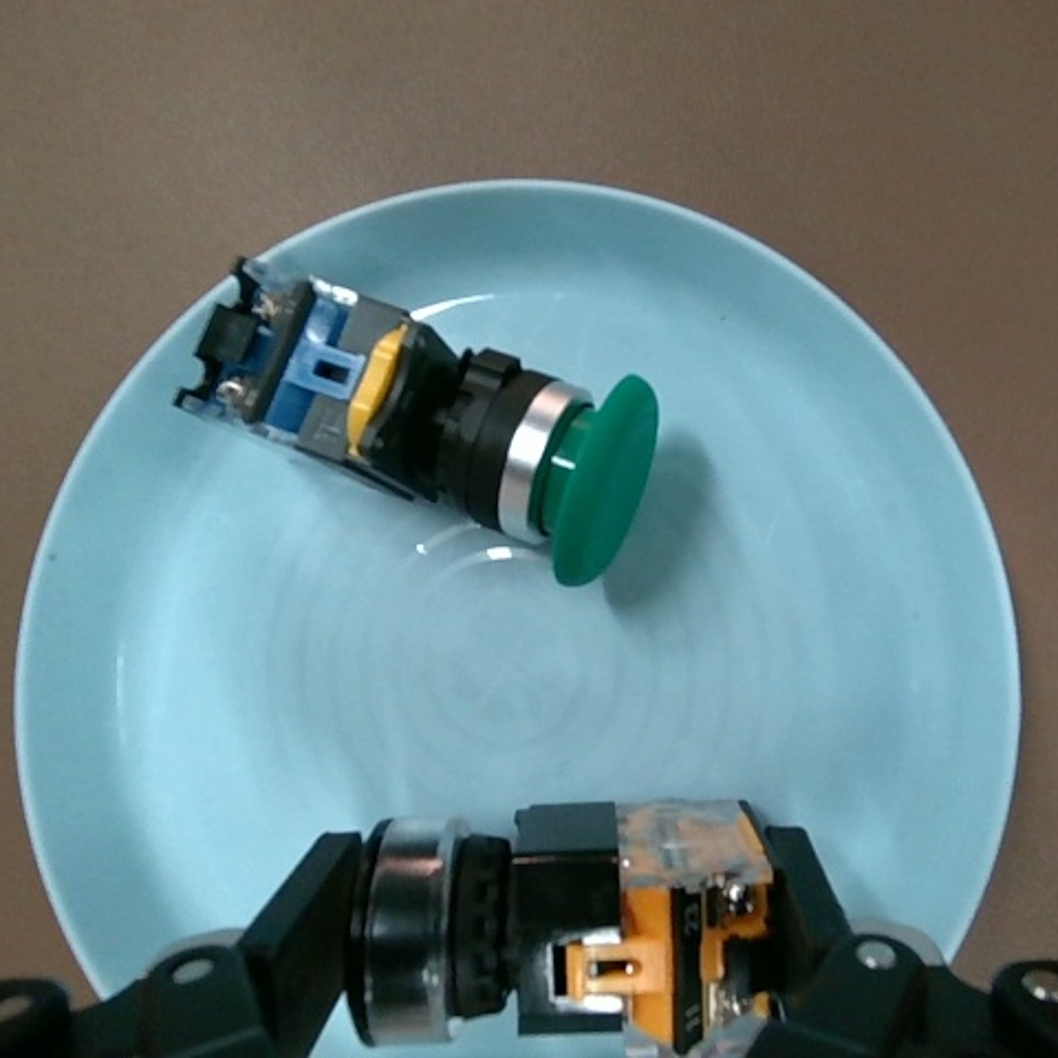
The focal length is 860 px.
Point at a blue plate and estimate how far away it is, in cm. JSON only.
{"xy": [276, 651], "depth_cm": 17.7}
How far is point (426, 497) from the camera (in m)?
0.16
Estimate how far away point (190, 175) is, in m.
0.19
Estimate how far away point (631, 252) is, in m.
0.17
